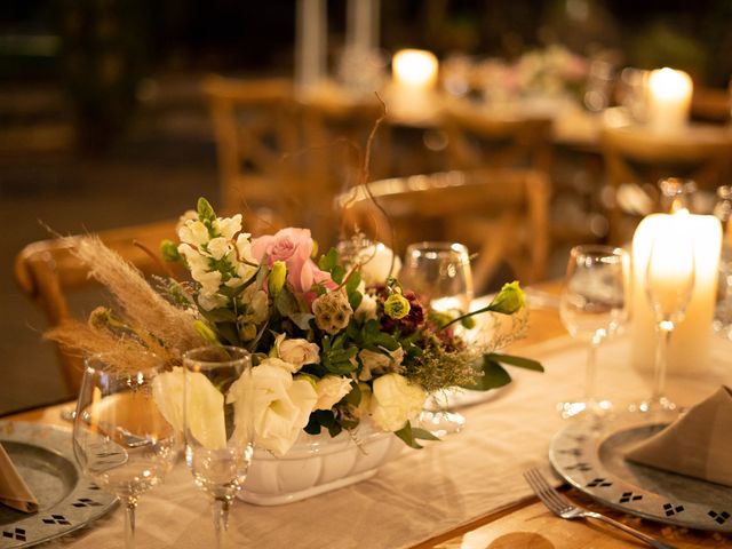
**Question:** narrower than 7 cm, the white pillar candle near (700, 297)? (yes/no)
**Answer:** No

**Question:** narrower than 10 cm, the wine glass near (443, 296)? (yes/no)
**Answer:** Yes

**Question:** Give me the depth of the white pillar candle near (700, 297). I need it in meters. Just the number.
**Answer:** 1.878

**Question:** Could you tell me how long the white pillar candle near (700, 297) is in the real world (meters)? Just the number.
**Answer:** 0.180

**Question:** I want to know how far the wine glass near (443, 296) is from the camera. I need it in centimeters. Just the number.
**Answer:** 174.6

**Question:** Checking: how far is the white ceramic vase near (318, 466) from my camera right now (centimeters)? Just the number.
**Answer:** 151.6

